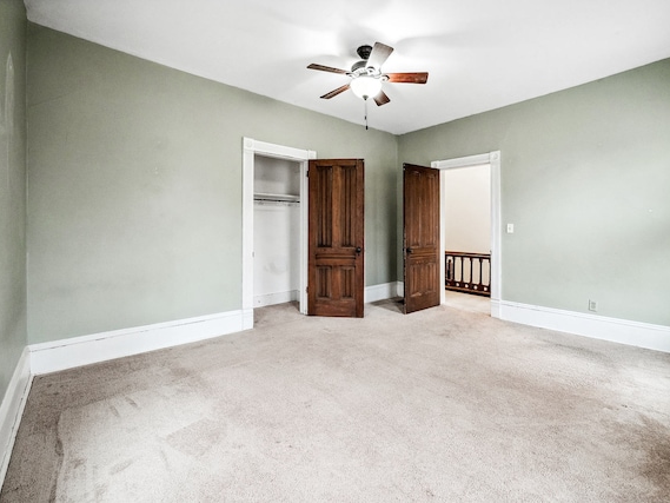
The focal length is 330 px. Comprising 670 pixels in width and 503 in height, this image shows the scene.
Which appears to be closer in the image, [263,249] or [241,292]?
[241,292]

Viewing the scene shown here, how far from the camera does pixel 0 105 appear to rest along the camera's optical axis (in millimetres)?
2016

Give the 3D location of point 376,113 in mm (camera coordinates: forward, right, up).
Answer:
(4869, 626, 2049)

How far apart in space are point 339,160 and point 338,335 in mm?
2406

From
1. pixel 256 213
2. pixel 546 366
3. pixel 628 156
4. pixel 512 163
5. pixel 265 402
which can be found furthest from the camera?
pixel 256 213

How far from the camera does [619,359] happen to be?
3.00 metres

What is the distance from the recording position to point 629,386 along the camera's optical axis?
8.10 ft

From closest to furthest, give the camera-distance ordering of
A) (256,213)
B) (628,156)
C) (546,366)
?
(546,366), (628,156), (256,213)

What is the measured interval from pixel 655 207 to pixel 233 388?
442 centimetres

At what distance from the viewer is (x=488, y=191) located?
7.49m

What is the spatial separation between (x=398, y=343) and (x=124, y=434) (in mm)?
2492

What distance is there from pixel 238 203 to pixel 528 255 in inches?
150

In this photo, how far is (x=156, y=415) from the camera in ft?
7.33

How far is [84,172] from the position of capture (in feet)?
10.2

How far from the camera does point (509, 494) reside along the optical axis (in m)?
1.47

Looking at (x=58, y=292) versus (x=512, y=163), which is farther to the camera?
(x=512, y=163)

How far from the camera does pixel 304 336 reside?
386 centimetres

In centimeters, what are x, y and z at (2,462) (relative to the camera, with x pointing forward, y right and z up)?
(173, -165, -105)

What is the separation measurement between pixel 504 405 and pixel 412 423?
2.35 feet

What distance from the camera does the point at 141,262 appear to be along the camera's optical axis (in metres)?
3.41

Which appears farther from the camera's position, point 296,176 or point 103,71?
point 296,176

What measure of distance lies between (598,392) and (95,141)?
475cm

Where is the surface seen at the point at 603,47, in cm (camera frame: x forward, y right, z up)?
(299, 255, 193)
